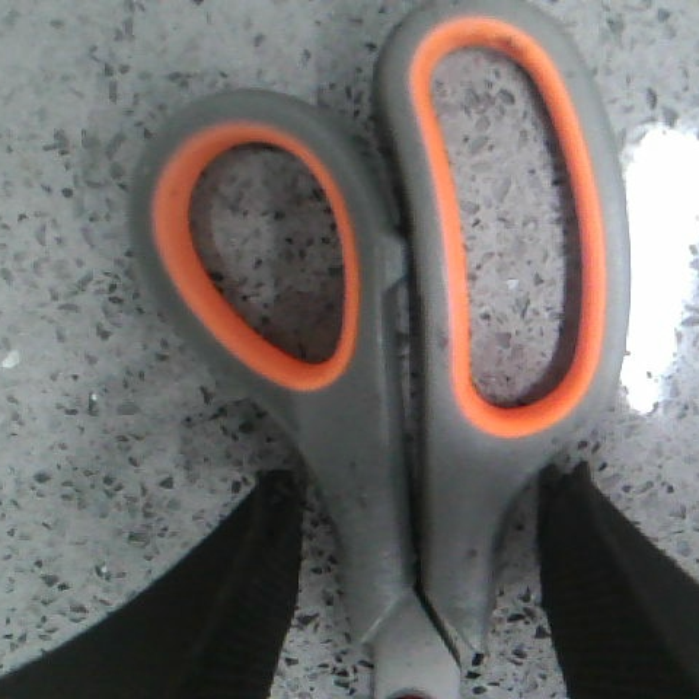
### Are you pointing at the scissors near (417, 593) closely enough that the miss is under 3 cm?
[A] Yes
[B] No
[A]

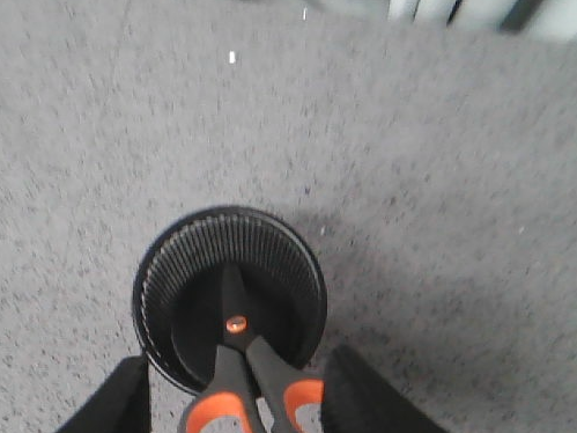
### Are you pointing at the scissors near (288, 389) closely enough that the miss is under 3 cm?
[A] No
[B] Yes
[A]

